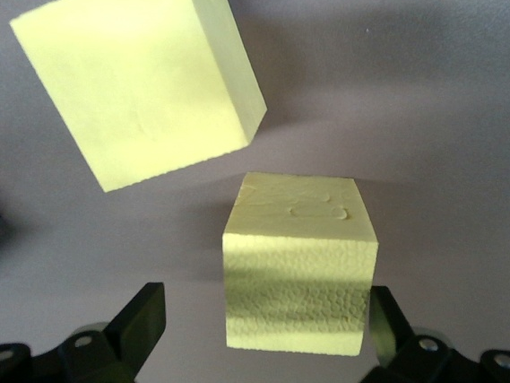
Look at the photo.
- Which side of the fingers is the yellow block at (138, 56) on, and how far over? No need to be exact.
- left by 4 centimeters
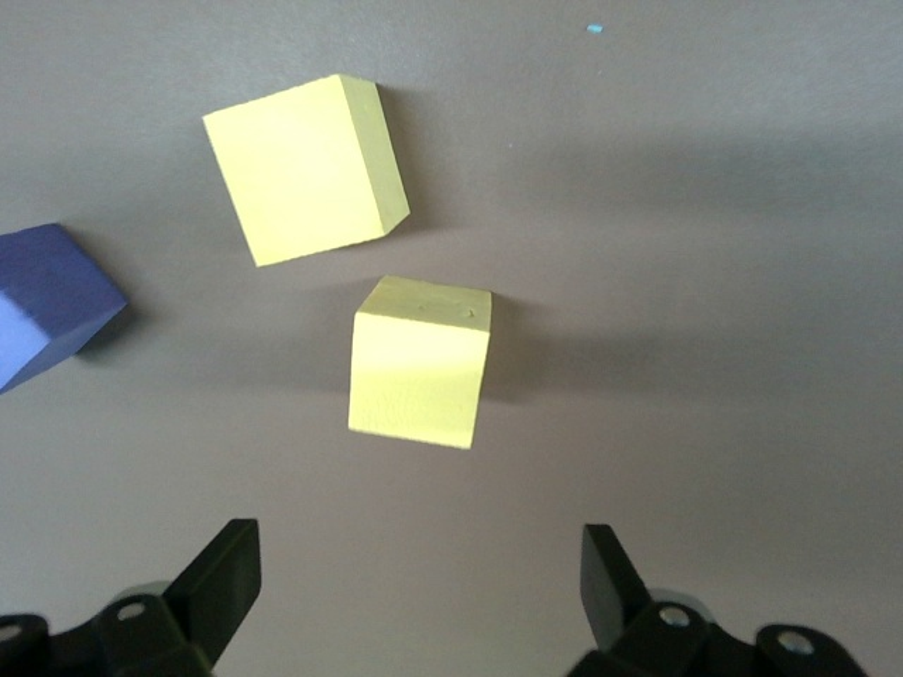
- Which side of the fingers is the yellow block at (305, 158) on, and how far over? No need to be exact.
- left by 5 centimeters
